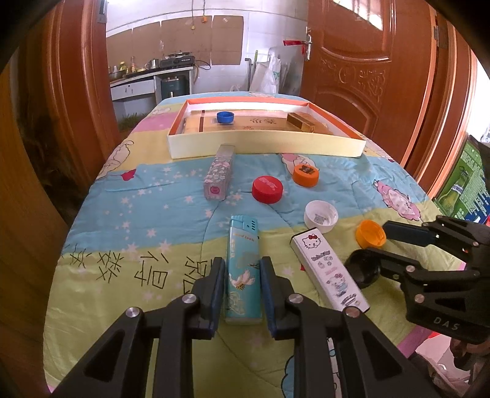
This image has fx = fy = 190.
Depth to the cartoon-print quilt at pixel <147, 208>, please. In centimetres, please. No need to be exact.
16 cm
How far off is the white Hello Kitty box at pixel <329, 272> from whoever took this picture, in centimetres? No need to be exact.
12 cm
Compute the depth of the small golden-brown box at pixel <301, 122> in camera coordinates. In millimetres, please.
300 mm
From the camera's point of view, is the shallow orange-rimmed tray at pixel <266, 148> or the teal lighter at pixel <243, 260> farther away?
the shallow orange-rimmed tray
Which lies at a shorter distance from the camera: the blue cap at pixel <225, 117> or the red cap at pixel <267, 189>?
the red cap
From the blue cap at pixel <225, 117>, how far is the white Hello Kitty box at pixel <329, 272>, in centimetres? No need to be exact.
28 cm
